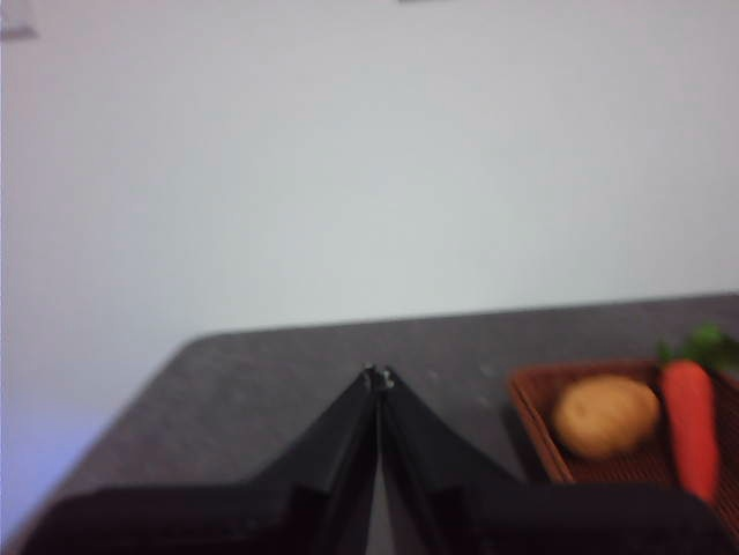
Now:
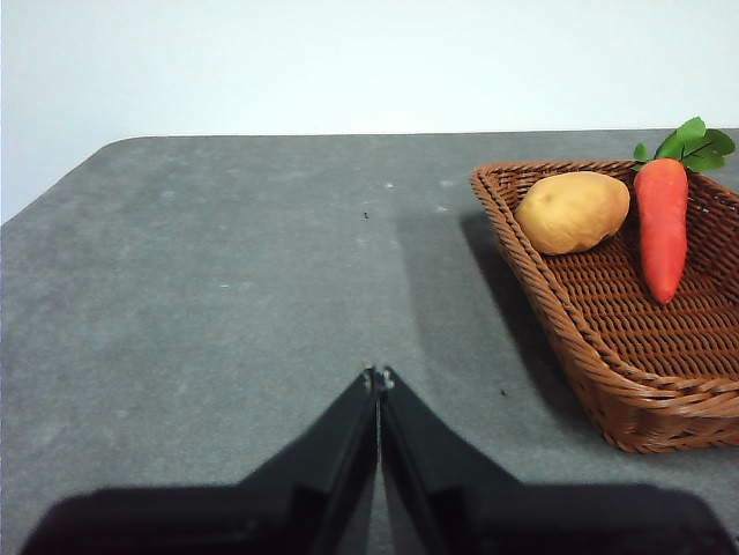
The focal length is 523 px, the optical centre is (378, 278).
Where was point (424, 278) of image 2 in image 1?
hidden
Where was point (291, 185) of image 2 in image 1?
[345, 380]
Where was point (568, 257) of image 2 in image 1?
[608, 461]
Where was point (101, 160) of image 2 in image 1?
[179, 360]
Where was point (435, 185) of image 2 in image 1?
[477, 375]
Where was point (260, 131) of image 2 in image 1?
[316, 322]
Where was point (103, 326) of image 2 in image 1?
hidden
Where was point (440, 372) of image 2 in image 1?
out of view
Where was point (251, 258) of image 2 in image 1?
hidden
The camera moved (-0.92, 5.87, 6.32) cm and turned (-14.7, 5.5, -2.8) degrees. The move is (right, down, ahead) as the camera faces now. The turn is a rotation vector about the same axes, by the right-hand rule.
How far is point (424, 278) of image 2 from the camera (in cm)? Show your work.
Same point in image 1: hidden, so can't triangulate
Depth by eye ≈ 41.2 cm
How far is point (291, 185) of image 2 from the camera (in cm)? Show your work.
Same point in image 1: (345, 380)
Lens distortion: small
With the camera's turn undone = (345, 380) rotated by (14.7, -5.5, 2.8) degrees = (293, 242)
Shift in y = 242 - 185 = 57 px
Pixels from centre = 242 - 278 = -36 px
Depth = (focal length * move down - pixels from centre * move ahead) / shift = (523 * 5.87 - (-36) * 6.32) / 57 = (3070.01 - (-227.52)) / 57 = 3297.53 / 57 = 57.9 cm
